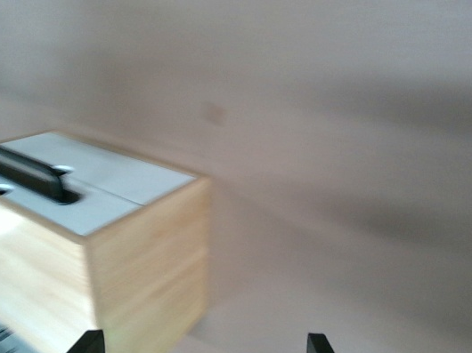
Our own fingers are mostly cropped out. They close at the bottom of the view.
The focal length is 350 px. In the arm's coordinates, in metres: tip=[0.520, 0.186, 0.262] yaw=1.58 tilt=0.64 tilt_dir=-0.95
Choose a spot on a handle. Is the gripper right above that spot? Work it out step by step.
Handle: pixel (22, 169)
Going straight down, the gripper lands at: (349, 174)
Gap right in the picture ≈ -0.347 m
Gap up in the picture ≈ -0.008 m
Picture right, in the arm's axes = (cos(yaw), sin(yaw)) = (cos(1.58), sin(1.58)) = (-0.009, 1.000)
Picture up, in the arm's axes = (-sin(yaw), cos(yaw)) = (-1.000, -0.009)
Move = gap right * picture right + gap up * picture up = -0.347 * (-0.009, 1.000) + (-0.008) * (-1.000, -0.009) = (0.011, -0.347) m
New position = tip + move = (0.520, 0.186) + (0.011, -0.347) = (0.531, -0.161) m
Length of the move = sqrt(0.011^2 + (-0.347)^2) = 0.347 m
Lined up (within 0.02 m)? 0.347 >= 0.02, so no
